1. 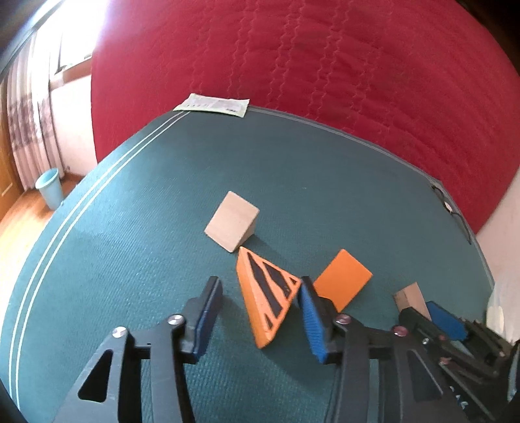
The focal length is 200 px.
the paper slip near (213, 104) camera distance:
35.7 centimetres.
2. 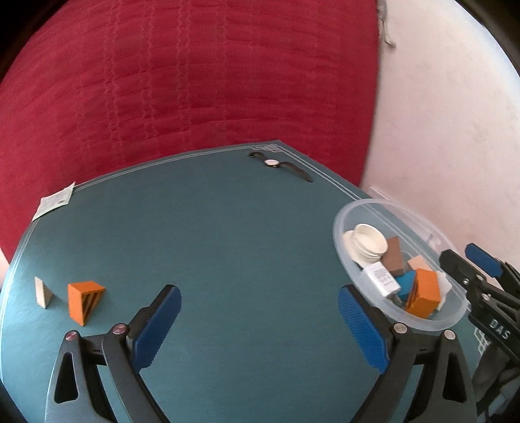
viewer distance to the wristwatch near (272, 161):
43.5 centimetres.
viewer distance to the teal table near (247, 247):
24.2 centimetres.
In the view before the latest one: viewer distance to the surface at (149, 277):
12.5 centimetres.
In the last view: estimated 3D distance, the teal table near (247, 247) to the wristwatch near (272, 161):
26.1 centimetres.
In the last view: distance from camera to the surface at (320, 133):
64.6 centimetres.
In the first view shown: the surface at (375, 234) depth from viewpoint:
20.0 centimetres.
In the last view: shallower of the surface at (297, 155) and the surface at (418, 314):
The surface at (418, 314).
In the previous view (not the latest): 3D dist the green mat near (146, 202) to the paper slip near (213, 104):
29.8 centimetres.
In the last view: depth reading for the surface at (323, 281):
20.6 centimetres.
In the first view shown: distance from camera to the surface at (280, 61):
34.2 centimetres.
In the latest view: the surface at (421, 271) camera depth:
16.2 centimetres.
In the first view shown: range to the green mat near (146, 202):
17.0 centimetres.
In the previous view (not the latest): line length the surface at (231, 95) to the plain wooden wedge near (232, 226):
42.3 centimetres.
